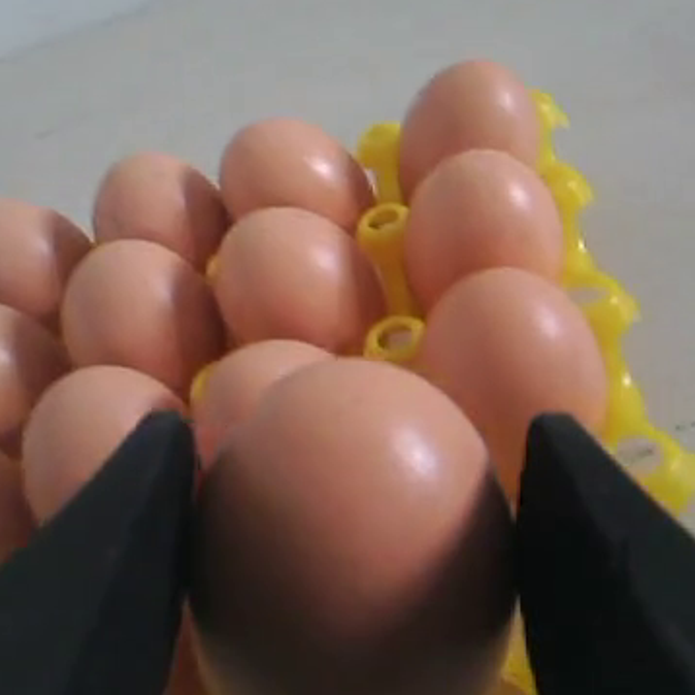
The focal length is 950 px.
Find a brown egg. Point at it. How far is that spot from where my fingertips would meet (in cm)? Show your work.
Where the fingertips would meet: at (360, 482), depth ≈ 12.0 cm
Brown egg: at (389, 457), depth ≈ 10.2 cm
Forward = object depth - fingertip depth = 10.2 - 12.0 = -1.8 cm
Right of the fingertips ≈ 0.3 cm
Down from the fingertips ≈ -0.7 cm
Straight-line distance = √(forward² + right² + down²) = √((-1.8)² + 0.3² + (-0.7)²) = 2.0 cm
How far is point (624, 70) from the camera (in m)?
0.382
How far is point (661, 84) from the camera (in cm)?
36.7
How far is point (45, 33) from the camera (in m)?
0.573
